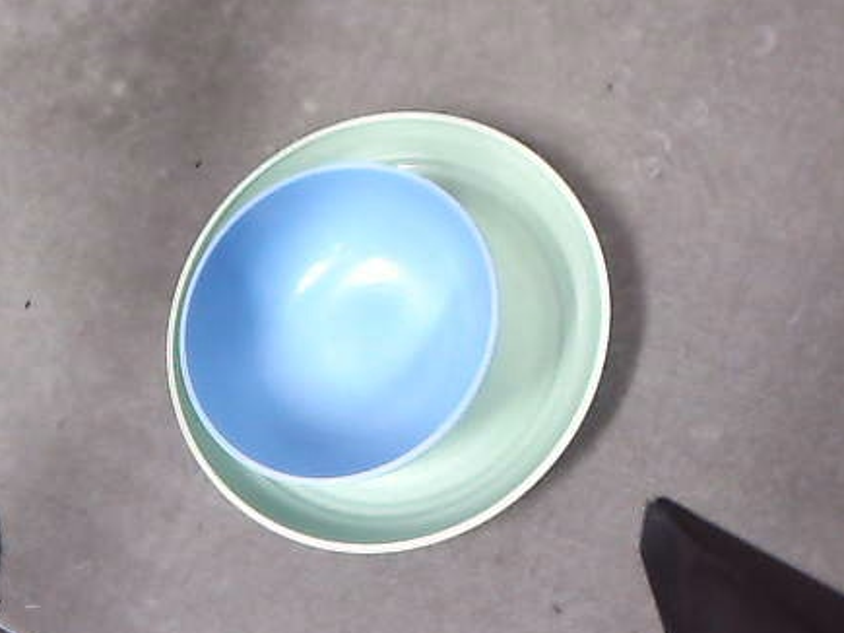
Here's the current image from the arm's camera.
[request] I need the distance between the fingertips and the green plate seen at (546, 311).
[reply] Approximately 0.277 metres
[request] Along the line the hand is pointing, how far ahead of the fingertips does the blue bowl seen at (336, 321) lie?
[reply] Approximately 0.280 metres
[request] How far sideways must you move the gripper to be aligned with the blue bowl seen at (336, 321)?
[reply] 0.007 metres right
